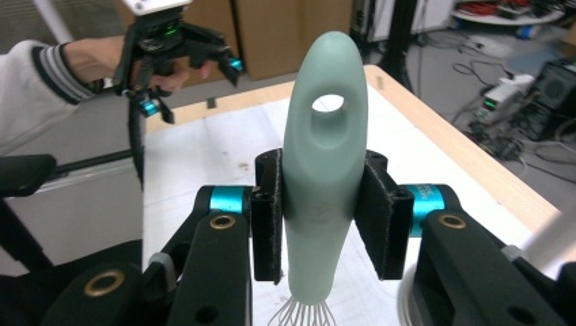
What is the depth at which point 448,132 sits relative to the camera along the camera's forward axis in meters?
0.564

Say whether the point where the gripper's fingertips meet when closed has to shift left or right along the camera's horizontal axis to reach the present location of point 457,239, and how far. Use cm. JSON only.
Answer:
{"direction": "right", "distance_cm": 2.6}

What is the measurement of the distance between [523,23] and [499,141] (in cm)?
154.8

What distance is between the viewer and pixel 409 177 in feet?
1.569

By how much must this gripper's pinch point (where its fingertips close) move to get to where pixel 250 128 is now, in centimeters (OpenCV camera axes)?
(-8.4, -7.6, 48.6)

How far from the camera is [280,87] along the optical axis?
0.740m

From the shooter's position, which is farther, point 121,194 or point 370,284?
point 121,194

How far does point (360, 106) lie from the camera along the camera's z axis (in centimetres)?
7.7

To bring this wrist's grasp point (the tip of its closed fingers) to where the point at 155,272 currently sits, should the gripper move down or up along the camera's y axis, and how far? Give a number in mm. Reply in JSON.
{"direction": "down", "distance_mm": 16}

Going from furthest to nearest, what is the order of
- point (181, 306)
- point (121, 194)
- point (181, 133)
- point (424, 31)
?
point (424, 31)
point (121, 194)
point (181, 133)
point (181, 306)

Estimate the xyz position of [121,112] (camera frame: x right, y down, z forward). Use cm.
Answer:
(-106.8, -32.5, 188.7)

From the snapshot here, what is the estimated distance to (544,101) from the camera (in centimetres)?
137.8

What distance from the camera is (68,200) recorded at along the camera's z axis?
1.376 meters

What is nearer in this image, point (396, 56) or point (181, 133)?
point (181, 133)

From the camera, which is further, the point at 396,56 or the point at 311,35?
the point at 311,35

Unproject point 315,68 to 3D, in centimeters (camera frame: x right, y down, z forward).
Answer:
(0.7, -2.3, 7.3)

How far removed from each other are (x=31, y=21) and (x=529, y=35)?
350.8cm

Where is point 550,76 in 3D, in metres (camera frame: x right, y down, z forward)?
(1.186, -0.387, 1.322)

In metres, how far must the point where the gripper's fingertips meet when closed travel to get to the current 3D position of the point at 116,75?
0.301

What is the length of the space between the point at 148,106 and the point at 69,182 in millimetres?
1476

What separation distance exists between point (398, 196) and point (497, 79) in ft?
7.721

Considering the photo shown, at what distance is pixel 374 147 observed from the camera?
1.753 ft

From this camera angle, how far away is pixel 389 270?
80 mm

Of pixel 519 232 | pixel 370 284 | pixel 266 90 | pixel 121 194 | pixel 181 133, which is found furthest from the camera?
pixel 121 194

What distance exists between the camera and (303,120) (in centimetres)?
7.8

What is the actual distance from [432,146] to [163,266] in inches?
21.66

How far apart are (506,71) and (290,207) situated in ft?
8.123
